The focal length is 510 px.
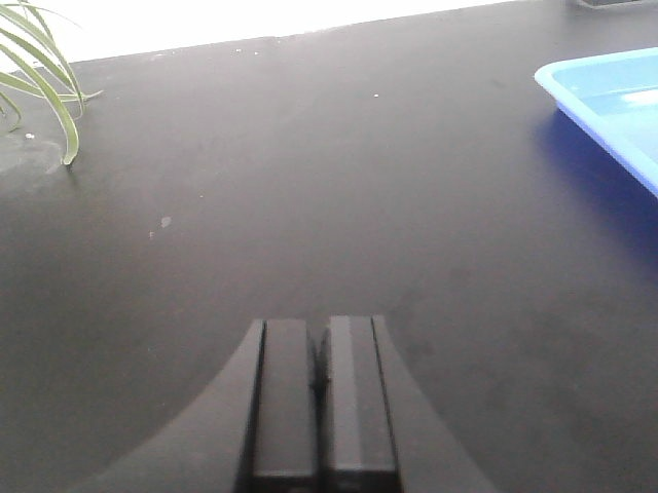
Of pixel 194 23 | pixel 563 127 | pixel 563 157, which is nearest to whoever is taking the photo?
pixel 563 157

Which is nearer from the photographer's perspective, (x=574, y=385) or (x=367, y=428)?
(x=367, y=428)

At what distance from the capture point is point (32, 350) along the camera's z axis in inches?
11.88

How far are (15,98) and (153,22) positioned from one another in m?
0.233

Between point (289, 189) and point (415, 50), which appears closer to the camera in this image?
point (289, 189)

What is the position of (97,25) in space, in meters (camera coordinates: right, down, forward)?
(-0.340, -0.308, 0.784)

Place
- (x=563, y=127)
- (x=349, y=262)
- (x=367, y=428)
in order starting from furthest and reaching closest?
(x=563, y=127), (x=349, y=262), (x=367, y=428)

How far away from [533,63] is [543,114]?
13.1cm

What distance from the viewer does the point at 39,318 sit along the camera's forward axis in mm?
325

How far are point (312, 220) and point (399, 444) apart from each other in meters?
0.301

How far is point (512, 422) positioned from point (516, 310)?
2.71 inches

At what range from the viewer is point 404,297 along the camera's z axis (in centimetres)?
29.7

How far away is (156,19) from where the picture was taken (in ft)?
2.560

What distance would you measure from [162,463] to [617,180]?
37.8 cm

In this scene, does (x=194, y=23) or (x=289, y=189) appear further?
(x=194, y=23)

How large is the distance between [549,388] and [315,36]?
24.29 inches

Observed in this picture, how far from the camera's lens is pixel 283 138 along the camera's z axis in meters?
0.489

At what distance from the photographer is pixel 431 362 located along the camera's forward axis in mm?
258

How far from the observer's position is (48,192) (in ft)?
1.512

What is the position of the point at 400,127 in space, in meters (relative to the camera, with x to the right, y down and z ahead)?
(0.077, -0.090, 0.472)

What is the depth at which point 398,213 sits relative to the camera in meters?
0.364

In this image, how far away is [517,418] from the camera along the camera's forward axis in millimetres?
228

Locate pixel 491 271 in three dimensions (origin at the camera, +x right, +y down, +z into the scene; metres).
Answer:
(0.104, 0.028, 0.304)
